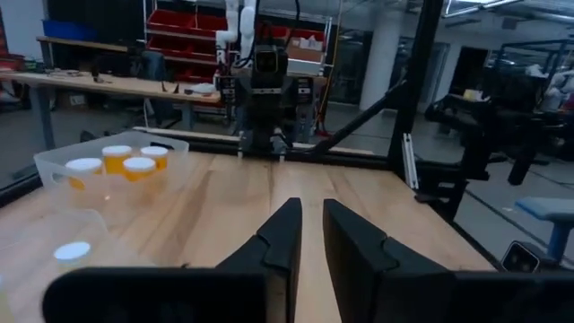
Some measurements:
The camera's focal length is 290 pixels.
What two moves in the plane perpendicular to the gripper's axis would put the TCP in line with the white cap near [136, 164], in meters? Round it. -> 0.25 m to the left; 0.10 m down.
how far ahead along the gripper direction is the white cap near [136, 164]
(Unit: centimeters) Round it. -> 32 cm.
